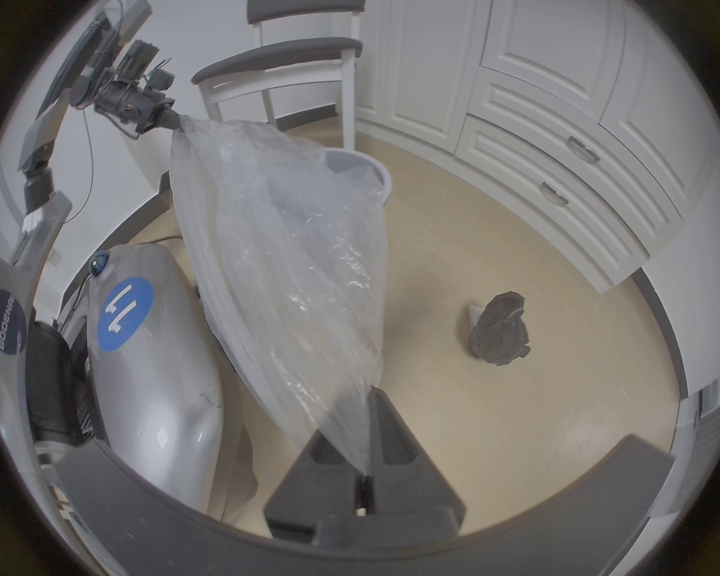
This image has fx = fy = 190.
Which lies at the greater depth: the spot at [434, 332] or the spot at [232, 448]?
The spot at [434, 332] is the farther one.
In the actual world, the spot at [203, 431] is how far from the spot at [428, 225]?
63 cm or so.
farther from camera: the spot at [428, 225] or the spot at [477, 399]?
The spot at [428, 225] lies farther out.
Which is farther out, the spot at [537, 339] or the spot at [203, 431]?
The spot at [537, 339] is the more distant one.
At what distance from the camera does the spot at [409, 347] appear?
Its depth is about 37 cm.
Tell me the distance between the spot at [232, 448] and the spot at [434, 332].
Around 38 cm.
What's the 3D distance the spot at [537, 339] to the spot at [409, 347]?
Just about 34 cm.
